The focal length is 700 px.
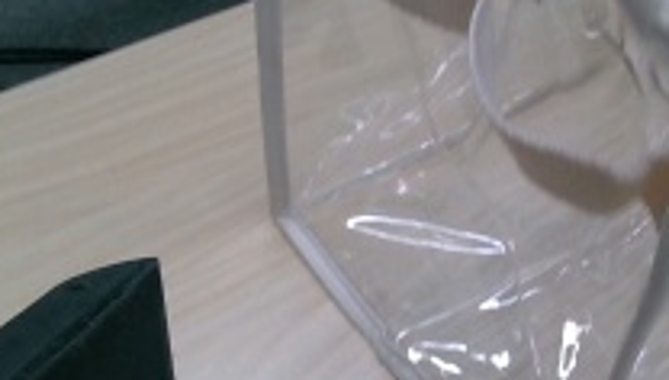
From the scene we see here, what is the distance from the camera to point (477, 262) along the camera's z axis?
1.076 ft

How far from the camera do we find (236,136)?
0.398 metres

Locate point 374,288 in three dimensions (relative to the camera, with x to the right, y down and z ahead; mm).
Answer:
(19, 46, 324)

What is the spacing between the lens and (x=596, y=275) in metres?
0.317

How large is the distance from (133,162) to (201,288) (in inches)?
3.68

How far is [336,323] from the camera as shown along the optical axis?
31.4 centimetres

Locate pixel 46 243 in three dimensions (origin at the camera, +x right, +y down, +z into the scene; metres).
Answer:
(-0.138, 0.027, 0.359)

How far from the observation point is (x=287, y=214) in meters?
0.353

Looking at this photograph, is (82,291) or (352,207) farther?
(352,207)

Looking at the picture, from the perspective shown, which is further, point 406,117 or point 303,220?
point 406,117

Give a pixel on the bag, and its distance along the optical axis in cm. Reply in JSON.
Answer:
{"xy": [503, 268], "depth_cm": 32.4}

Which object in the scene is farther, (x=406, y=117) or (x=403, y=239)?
(x=406, y=117)

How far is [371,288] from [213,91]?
166 millimetres

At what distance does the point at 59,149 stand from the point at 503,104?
0.245m

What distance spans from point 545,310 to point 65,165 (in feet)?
0.853

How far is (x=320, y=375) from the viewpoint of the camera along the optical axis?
0.298 metres

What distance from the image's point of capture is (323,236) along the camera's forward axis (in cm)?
34.7

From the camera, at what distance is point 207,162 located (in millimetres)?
387
